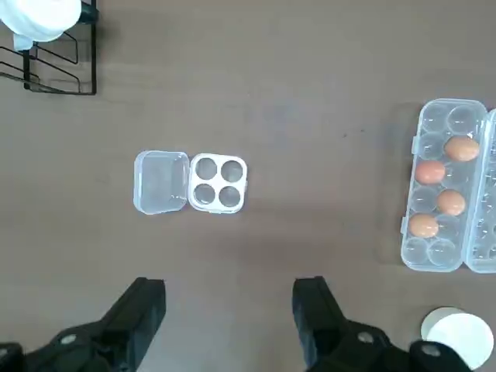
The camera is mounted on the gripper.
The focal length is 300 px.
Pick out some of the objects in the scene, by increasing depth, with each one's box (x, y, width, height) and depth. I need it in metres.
1. brown egg: [444, 136, 36, 26], 0.499 m
2. brown egg: [415, 160, 31, 24], 0.506 m
3. brown egg: [437, 190, 29, 25], 0.511 m
4. brown egg: [408, 214, 31, 24], 0.522 m
5. clear plastic egg carton: [401, 98, 90, 174], 0.522 m
6. clear plastic egg carton: [133, 150, 114, 65], 0.527 m
7. black wire rack: [0, 0, 98, 95], 0.542 m
8. small white egg container: [188, 153, 59, 61], 0.544 m
9. white cylinder: [421, 307, 73, 63], 0.548 m

